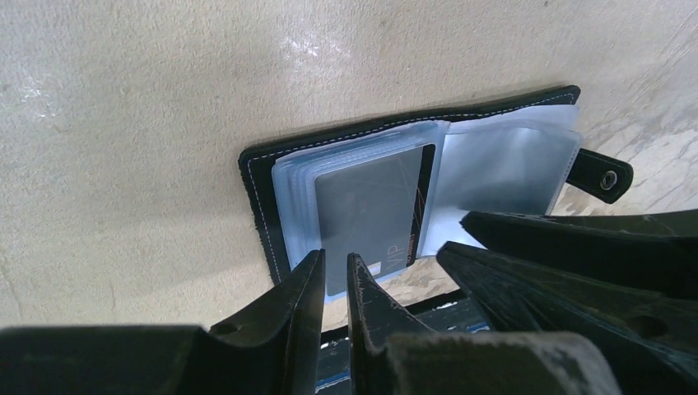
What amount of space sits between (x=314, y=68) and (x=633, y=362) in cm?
13.9

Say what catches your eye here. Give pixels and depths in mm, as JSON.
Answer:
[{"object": "grey card", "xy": [366, 216], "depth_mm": 161}]

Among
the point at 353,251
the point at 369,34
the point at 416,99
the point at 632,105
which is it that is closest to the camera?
the point at 369,34

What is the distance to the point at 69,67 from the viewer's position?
0.321 ft

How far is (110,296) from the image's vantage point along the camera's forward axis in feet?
0.524

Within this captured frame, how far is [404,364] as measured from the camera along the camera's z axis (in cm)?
3.1

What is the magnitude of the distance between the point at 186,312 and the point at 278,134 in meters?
0.115

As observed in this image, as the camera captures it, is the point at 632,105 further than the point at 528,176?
Yes

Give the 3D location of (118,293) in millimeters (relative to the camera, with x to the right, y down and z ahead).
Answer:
(-108, 42, 160)

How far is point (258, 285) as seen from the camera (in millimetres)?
191

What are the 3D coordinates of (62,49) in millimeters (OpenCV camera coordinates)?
(-79, -41, 95)

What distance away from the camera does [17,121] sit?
10.2cm

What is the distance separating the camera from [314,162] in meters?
0.133

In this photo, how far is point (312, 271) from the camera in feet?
0.375

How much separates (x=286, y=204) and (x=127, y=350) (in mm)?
112

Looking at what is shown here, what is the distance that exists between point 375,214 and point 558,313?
8.1 centimetres

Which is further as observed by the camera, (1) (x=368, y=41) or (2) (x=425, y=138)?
(2) (x=425, y=138)

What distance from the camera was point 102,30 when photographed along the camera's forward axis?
0.311ft
